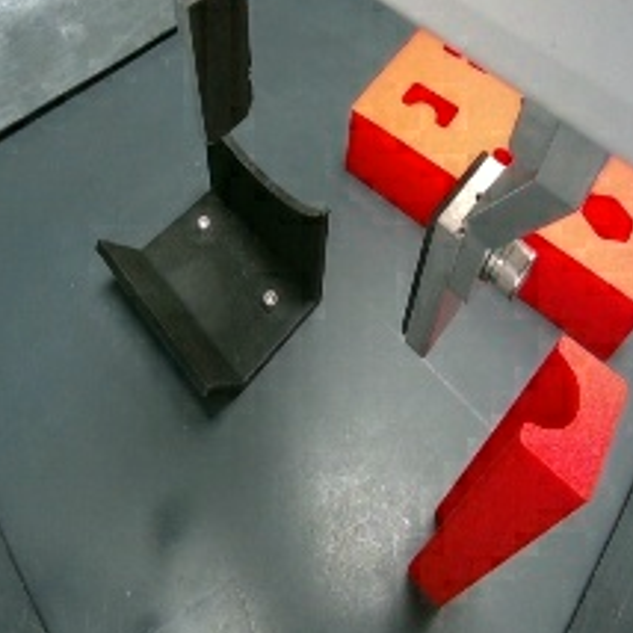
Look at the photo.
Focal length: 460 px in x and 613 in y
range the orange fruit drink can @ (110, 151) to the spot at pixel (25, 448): No orange fruit drink can visible
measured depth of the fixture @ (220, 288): 335 mm
